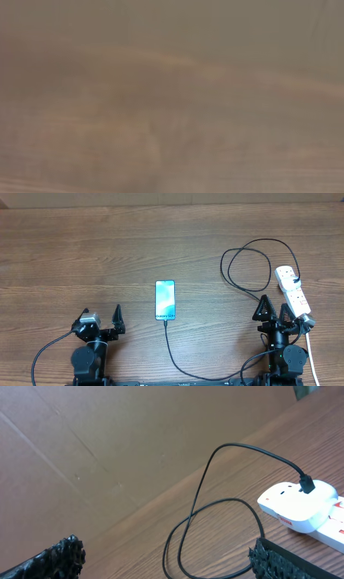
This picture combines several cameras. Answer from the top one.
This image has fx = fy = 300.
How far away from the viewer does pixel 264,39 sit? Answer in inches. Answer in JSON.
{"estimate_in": 23}

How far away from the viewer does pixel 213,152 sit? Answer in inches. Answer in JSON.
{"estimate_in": 15}

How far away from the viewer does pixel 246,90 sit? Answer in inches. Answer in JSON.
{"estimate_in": 20}

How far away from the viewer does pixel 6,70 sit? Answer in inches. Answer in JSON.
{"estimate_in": 21}

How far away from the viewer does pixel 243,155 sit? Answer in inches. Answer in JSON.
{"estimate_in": 14}

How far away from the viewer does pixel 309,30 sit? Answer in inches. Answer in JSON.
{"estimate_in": 22}

